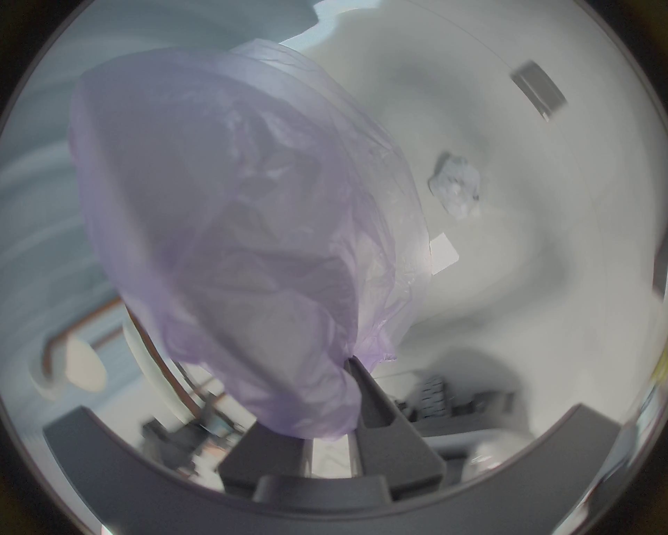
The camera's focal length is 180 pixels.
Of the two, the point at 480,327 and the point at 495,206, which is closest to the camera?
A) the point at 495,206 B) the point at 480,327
A)
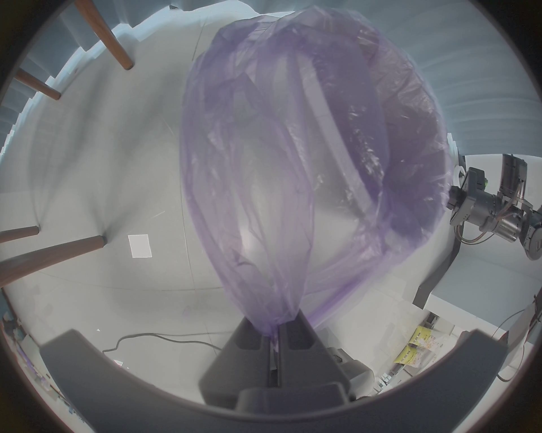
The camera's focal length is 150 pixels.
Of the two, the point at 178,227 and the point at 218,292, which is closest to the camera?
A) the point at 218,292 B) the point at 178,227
B)
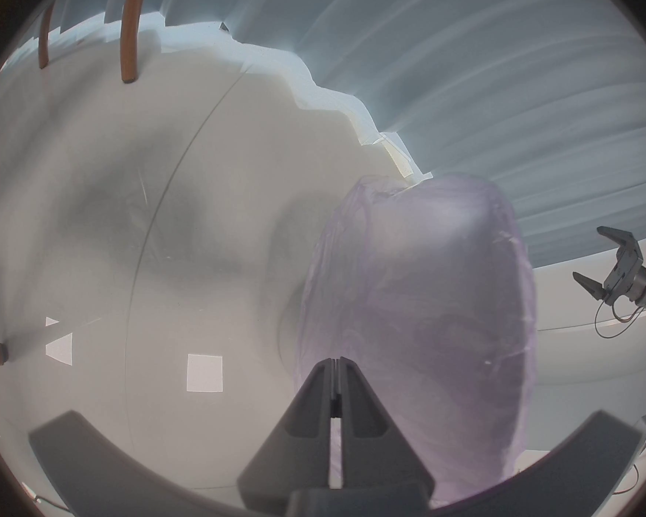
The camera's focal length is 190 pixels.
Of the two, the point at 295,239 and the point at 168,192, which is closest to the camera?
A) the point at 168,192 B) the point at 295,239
A)
